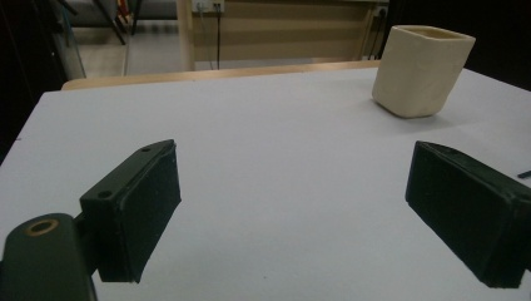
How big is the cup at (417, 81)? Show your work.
Actual size ≈ 13.7 cm
Edges: (405, 117), (435, 28)
Size in the image = sqrt((435 - 405)^2 + (117 - 28)^2) = 94 px
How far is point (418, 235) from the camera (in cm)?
21.7
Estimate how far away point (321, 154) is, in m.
0.298
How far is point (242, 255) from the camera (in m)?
0.193
